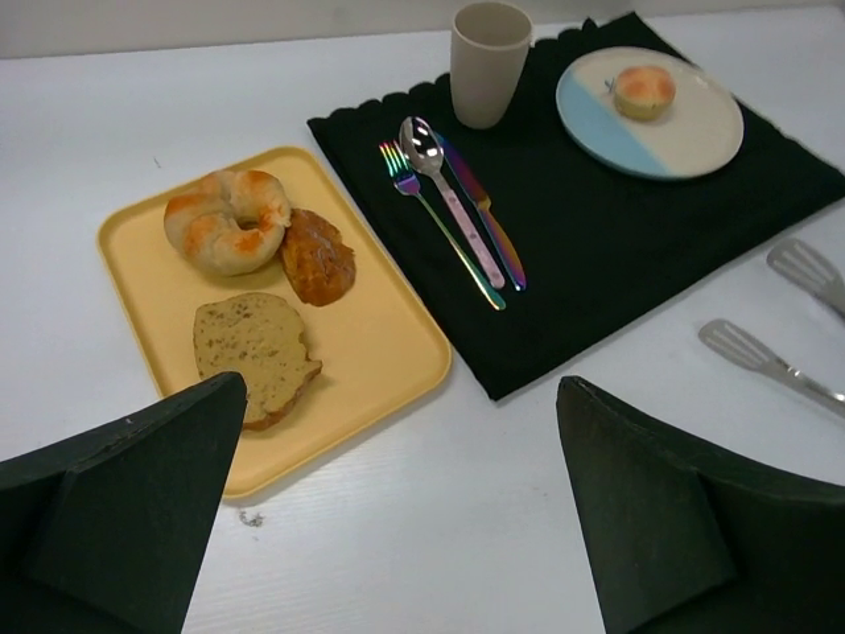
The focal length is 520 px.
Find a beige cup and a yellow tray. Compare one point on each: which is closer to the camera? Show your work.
Beige cup: pixel (491, 32), depth ≈ 51.0 cm
Yellow tray: pixel (383, 350), depth ≈ 43.3 cm
Comparison: 43.3 < 51.0
Answer: yellow tray
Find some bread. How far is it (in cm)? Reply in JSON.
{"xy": [251, 333], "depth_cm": 41.0}
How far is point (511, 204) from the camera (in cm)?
50.8
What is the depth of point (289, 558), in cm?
35.7
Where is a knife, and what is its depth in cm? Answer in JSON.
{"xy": [470, 185], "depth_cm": 51.5}
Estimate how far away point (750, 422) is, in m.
0.415
